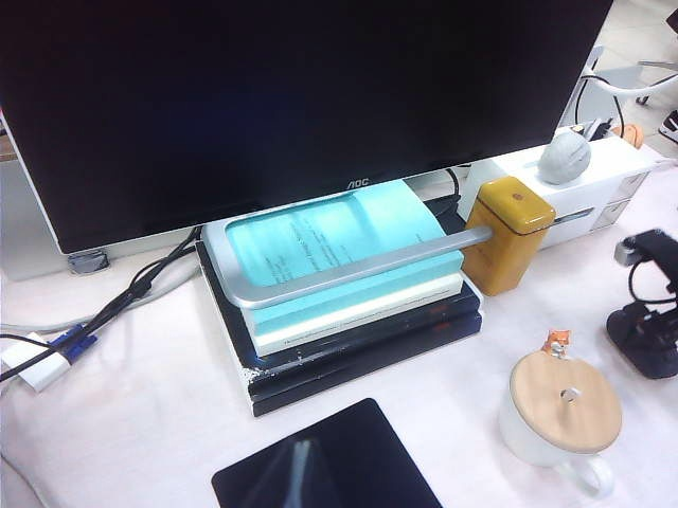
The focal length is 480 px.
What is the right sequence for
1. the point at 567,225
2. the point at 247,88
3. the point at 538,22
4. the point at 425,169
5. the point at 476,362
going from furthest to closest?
the point at 567,225, the point at 476,362, the point at 425,169, the point at 538,22, the point at 247,88

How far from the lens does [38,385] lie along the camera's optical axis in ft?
1.607

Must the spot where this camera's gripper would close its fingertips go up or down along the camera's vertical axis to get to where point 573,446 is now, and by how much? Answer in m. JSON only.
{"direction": "down", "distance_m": 0.131}

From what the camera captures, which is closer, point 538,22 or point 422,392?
point 538,22

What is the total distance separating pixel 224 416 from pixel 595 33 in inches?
21.25

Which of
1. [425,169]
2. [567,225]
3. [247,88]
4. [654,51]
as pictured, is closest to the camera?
[247,88]

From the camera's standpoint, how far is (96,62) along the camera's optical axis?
0.980 feet

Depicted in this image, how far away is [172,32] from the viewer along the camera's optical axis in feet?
1.003

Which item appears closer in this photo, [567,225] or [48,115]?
[48,115]

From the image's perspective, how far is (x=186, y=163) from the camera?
1.238 feet

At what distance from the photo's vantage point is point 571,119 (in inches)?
31.89

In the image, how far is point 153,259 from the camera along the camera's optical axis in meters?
0.636

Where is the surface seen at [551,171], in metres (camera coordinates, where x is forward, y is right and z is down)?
(0.630, 0.265, -0.109)

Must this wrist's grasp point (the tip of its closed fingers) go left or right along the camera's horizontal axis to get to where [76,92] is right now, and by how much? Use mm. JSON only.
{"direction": "left", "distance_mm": 162}

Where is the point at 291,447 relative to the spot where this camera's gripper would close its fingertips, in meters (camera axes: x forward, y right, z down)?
(0.384, -0.047, 0.153)

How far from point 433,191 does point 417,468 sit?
0.454 metres

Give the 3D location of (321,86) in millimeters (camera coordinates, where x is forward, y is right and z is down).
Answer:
(383, -21, -134)

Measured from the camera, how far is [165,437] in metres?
0.477

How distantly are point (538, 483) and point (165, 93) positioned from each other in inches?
19.08

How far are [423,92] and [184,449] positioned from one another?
1.335 feet

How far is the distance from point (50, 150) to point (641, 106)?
3.347 m

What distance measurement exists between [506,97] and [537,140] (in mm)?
102

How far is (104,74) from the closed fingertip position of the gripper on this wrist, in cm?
29.7

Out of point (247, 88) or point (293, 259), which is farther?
point (293, 259)

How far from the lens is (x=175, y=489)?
1.459 feet

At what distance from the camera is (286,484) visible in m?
0.081

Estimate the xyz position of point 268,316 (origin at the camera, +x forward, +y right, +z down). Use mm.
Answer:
(475, -79, 61)
